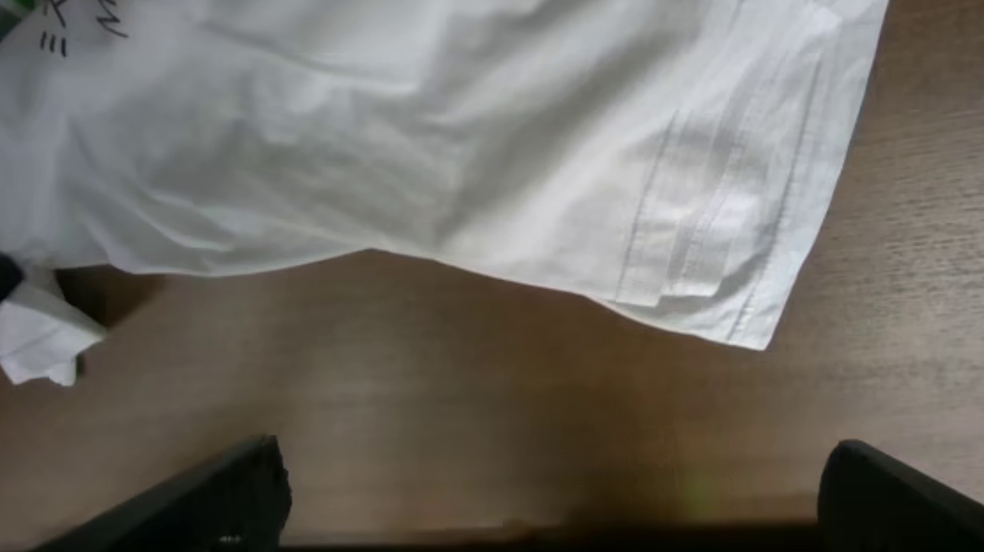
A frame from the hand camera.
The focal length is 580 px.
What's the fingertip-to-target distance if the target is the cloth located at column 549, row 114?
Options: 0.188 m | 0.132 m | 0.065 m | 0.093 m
0.188 m
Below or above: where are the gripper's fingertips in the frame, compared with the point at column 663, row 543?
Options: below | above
above
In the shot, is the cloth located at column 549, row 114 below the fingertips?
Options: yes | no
no
